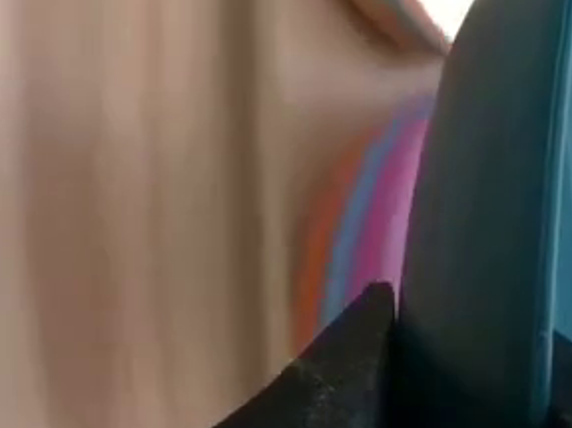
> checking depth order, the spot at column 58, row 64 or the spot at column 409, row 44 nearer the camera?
The spot at column 58, row 64.
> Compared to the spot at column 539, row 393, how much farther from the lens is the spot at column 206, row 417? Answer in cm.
20.4 cm.
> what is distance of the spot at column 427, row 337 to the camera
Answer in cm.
7.9 cm.
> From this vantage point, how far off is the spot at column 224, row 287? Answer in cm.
27.5 cm.
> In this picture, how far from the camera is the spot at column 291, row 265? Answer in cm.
23.8 cm.
